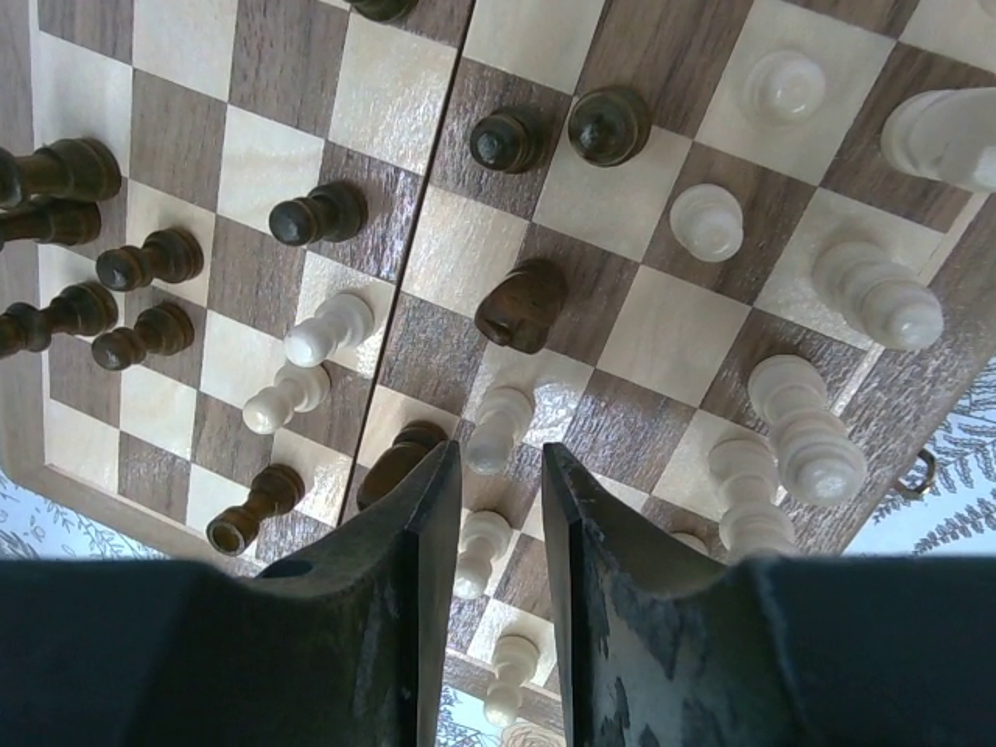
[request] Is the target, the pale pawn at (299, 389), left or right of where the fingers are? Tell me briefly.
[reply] The answer is left.
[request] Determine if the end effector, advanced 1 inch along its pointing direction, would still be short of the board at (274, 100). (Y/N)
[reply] Y
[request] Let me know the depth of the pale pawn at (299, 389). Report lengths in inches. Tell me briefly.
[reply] 7.0 inches.
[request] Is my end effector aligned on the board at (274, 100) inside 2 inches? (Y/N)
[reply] N
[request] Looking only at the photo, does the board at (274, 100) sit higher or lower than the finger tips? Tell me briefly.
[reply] In the photo, the board at (274, 100) appears higher than the finger tips.
